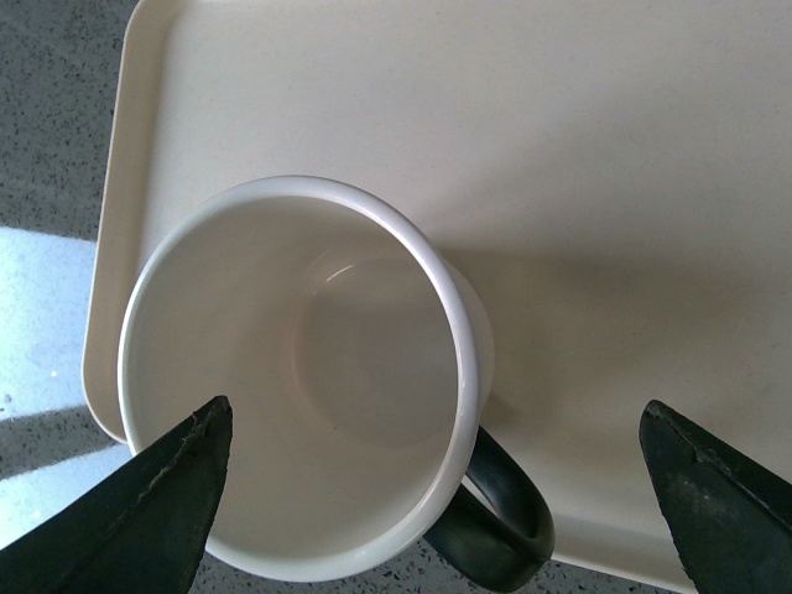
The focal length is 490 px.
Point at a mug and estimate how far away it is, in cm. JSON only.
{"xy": [295, 300], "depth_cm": 19.4}
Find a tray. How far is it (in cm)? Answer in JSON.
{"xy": [589, 155], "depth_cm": 18.0}
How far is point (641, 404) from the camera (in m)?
0.17
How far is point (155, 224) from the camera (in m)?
0.23
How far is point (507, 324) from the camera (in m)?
0.18
